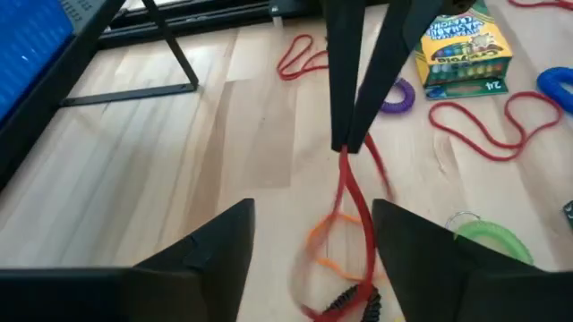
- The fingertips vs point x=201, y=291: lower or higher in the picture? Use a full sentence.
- The fingertips are higher in the picture.
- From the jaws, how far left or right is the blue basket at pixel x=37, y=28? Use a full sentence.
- Measured sideways from the fingers, the position of the blue basket is 15.9 cm to the left.
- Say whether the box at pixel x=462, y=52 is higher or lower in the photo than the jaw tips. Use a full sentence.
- In the photo, the box at pixel x=462, y=52 appears higher than the jaw tips.
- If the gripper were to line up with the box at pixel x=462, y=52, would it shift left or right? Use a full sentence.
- The box at pixel x=462, y=52 is positioned to the gripper's right.
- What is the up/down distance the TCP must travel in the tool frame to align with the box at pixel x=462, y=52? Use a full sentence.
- Measured in the wrist cam image, the box at pixel x=462, y=52's vertical distance from the end effector's aim line is 6.2 cm up.
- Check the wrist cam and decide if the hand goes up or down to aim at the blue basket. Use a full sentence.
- Seen from the hand camera, aiming at the blue basket calls for a shift up.
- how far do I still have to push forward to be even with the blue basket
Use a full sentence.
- Only counting the approach direction, the blue basket is forward of the fingertip plane by 9.0 cm.
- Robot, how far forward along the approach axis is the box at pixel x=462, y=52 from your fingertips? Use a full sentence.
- Along the gripper's pointing direction, the box at pixel x=462, y=52 lies ahead of the fingertips by 19.3 cm.
